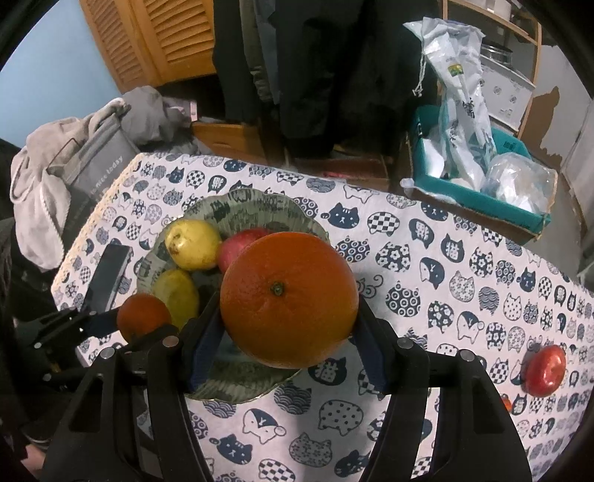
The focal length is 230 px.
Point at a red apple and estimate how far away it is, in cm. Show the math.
Location: (234, 245)
Endpoints: (217, 263), (258, 227)
Apparent size = √((258 − 217)² + (263 − 227)²) = 55 px
Physical size ≈ 5.7 cm
Distance from the camera = focal length × physical size ÷ apparent size = 230 × 5.7 ÷ 55 = 23.8 cm
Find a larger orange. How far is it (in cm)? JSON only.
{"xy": [289, 298], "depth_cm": 8.8}
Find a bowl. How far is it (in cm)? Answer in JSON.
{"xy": [238, 379], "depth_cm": 21.3}
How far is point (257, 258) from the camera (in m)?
0.098
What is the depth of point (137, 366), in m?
0.062
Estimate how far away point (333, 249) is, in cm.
10.5
